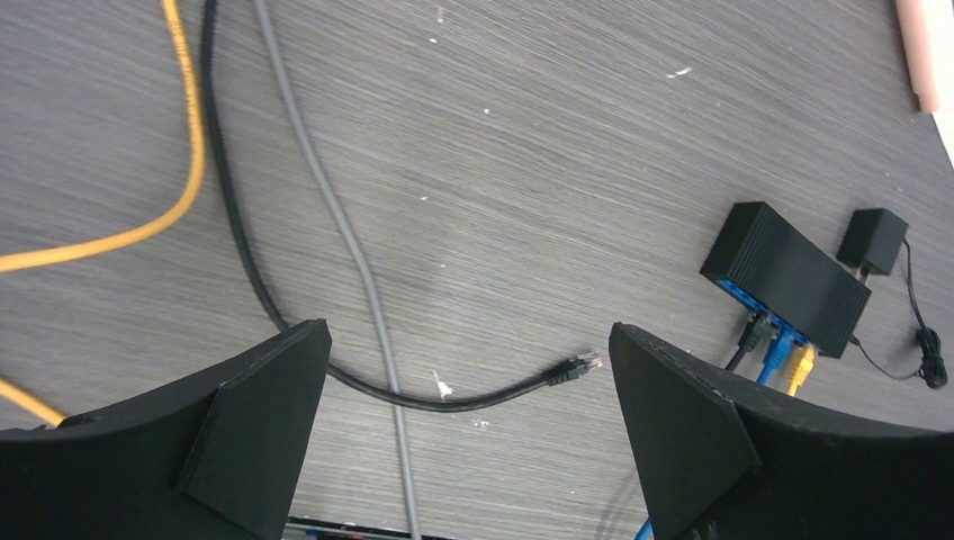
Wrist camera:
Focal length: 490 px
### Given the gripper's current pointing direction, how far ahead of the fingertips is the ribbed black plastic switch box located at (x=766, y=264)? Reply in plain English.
The gripper's remaining advance to be level with the ribbed black plastic switch box located at (x=766, y=264) is 15.6 centimetres.

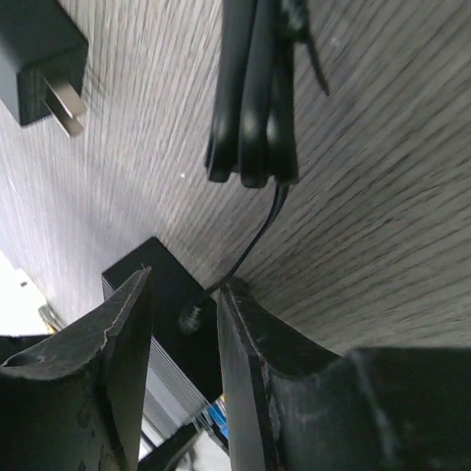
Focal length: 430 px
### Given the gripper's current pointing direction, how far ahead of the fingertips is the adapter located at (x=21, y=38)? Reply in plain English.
The gripper's remaining advance to be level with the adapter located at (x=21, y=38) is 4.5 centimetres.

